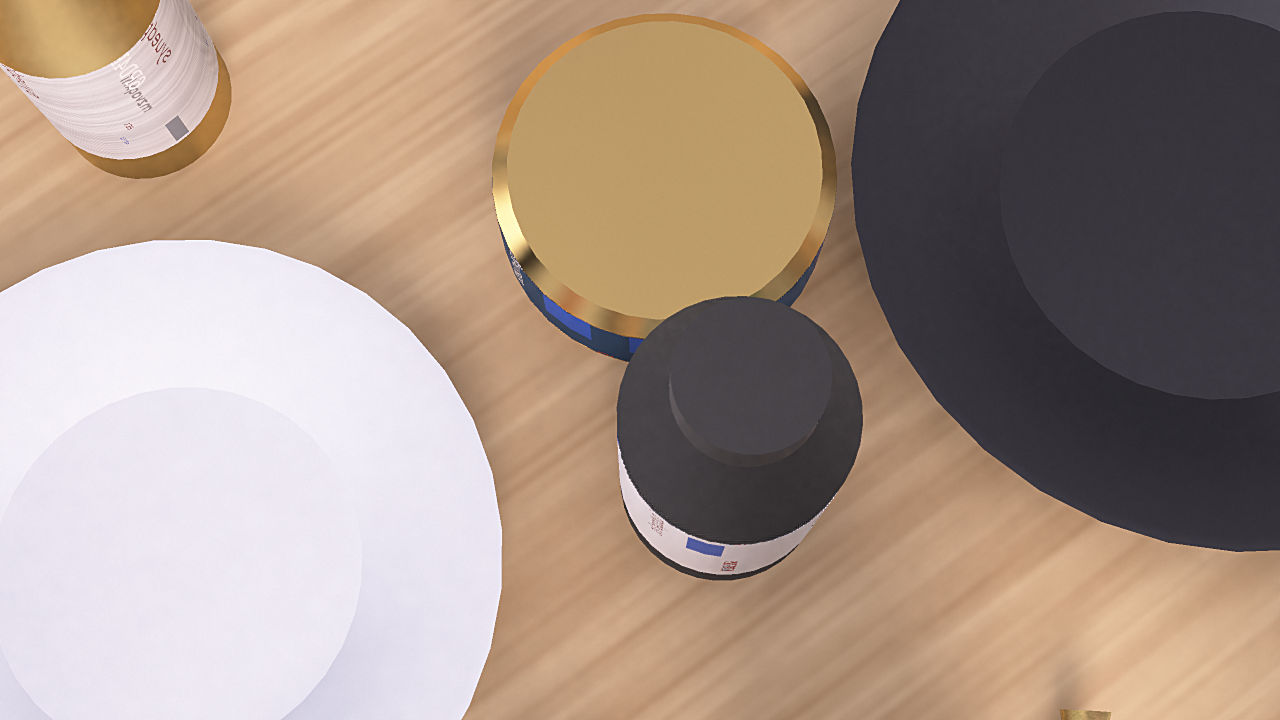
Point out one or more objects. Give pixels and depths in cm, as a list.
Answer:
- can (660, 177): 40.8 cm

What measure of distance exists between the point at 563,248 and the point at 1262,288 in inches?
7.17

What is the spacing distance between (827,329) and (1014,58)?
89 mm

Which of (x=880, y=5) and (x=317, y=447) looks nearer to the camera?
(x=317, y=447)

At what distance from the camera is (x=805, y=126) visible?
0.411 m

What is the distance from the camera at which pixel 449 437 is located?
413 millimetres

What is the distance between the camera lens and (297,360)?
42.2 centimetres

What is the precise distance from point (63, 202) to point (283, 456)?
0.305 feet

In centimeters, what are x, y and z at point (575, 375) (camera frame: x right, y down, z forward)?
(-1.7, 0.4, 43.2)

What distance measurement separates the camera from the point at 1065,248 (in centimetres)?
43.6

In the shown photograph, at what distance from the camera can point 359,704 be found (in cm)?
40.3

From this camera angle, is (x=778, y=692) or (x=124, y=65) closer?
(x=124, y=65)

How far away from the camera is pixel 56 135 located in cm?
44.7

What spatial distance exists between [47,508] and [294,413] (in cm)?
6.5

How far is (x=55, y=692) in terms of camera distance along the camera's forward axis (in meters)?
0.409

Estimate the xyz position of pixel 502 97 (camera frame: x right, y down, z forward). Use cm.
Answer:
(-3.7, -7.0, 45.0)

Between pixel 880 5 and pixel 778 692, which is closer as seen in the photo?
pixel 778 692

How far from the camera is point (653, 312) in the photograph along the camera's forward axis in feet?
1.311
